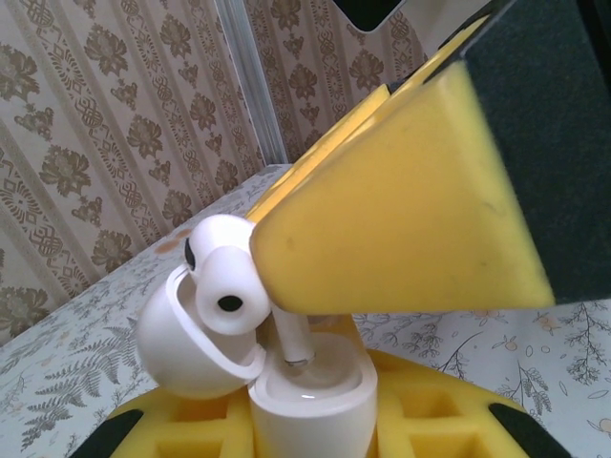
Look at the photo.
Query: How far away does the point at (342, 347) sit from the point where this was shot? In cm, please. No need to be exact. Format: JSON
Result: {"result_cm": 7}
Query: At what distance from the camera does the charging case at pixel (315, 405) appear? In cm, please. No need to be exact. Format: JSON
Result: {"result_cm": 5}
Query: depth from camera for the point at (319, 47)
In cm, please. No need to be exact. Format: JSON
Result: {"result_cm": 71}
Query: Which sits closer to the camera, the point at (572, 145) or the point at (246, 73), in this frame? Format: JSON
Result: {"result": "point at (572, 145)"}
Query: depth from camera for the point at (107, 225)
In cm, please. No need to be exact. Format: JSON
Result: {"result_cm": 57}
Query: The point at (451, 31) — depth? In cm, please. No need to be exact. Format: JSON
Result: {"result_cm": 12}
